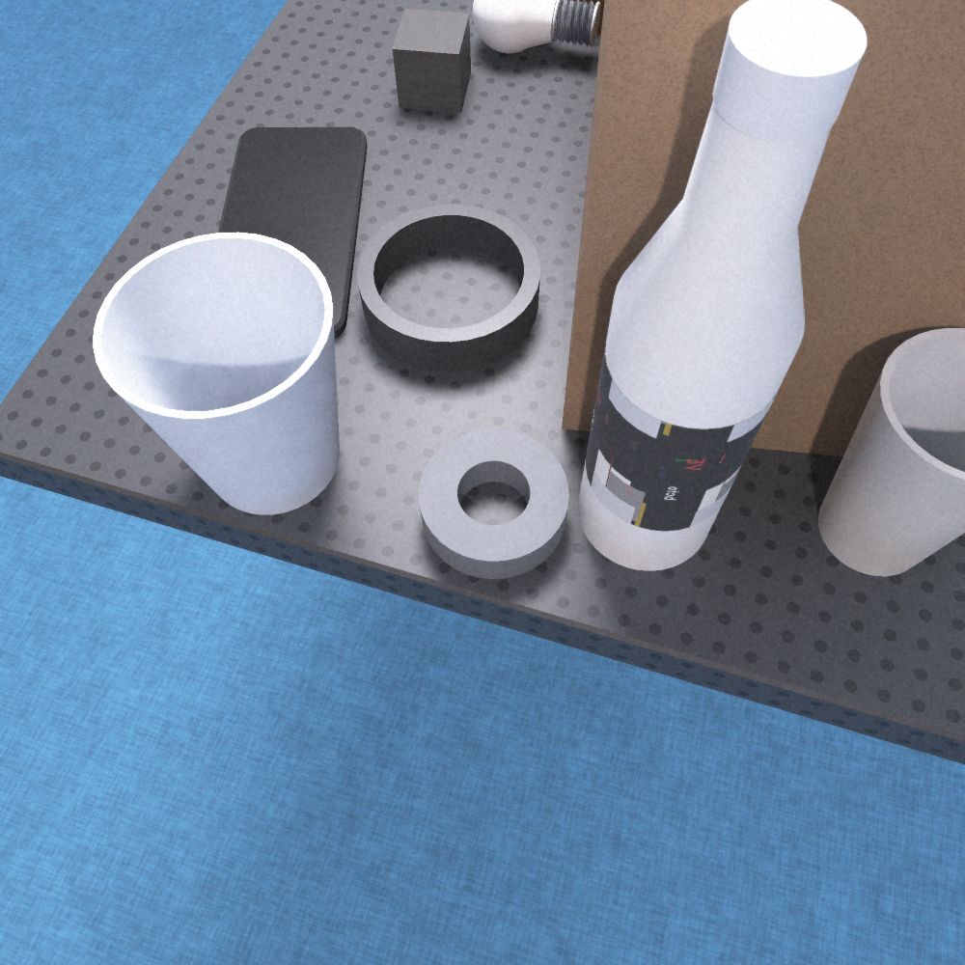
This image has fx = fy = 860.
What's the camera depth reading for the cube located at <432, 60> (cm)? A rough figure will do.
Around 50cm.
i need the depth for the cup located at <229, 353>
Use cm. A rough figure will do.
Roughly 39cm.
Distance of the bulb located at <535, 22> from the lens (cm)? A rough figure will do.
Around 52cm.
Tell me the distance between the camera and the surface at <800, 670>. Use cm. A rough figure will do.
About 36cm.
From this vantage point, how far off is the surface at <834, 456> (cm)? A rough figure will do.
41cm.
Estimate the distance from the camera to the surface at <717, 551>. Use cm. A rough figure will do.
Close to 38cm.
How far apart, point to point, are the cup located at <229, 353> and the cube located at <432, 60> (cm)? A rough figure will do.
23cm
